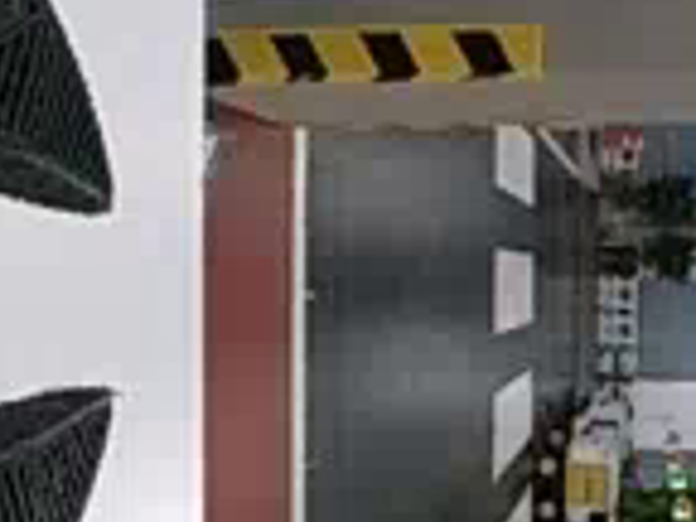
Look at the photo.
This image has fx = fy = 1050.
am i right that the spot at (669,50) is further from camera than the spot at (302,186)
No
Let me know the depth of the spot at (567,374). Answer in centimeters. A rough figure will do. Leave out the unit.
1097
What distance is there between the spot at (147,321) and the spot at (364,350)? Answer in centimeters. A rough figure will do. Leave out the unit.
330
Can you tell how far the spot at (157,181) is from the camera? Answer in centimeters. A rough figure will do. Leave out the unit.
50
